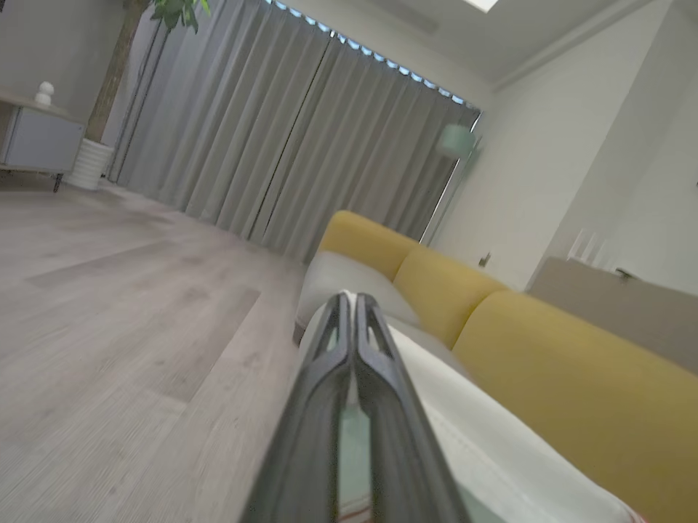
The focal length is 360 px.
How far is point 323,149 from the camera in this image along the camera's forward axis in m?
3.327

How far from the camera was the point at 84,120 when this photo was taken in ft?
8.602

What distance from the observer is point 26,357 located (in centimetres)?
87.7

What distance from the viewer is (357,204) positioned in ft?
11.234

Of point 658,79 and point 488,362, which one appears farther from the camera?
point 658,79

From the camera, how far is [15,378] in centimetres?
79.7

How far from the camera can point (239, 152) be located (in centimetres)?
327.3

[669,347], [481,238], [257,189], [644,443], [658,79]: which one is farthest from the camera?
[257,189]

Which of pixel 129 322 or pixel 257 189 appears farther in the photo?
pixel 257 189

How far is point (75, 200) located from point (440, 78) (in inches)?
120.95

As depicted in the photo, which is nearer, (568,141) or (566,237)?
(566,237)

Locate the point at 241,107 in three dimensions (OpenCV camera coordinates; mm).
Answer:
(-958, -1377, 3218)

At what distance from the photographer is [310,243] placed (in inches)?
135.34

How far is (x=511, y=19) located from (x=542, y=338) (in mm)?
2502

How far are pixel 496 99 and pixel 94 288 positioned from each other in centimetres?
333.4

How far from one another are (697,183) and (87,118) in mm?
3650

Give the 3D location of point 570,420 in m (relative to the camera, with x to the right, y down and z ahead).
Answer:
(0.537, 0.385, 0.828)

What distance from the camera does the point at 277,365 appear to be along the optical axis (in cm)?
139.4

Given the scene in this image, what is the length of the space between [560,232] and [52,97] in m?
3.146

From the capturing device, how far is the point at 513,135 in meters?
2.561

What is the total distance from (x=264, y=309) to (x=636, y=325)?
5.223 feet

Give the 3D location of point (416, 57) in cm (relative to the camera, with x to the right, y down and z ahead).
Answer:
(60.9, -184.5, 325.4)

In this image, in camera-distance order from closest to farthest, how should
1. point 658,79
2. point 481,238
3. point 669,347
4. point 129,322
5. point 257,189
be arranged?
point 669,347
point 129,322
point 658,79
point 481,238
point 257,189
